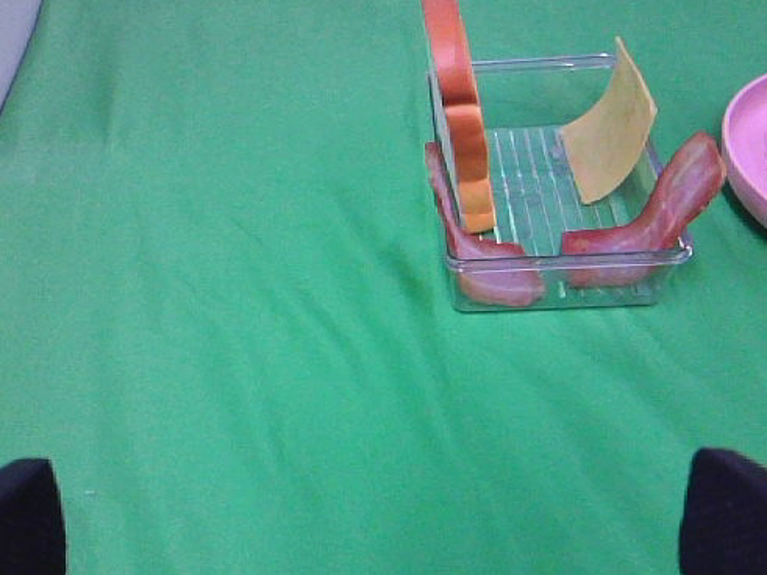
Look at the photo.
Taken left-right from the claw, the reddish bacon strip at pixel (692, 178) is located 17.8 cm to the right.
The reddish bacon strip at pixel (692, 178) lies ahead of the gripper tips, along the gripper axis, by 31.2 cm.
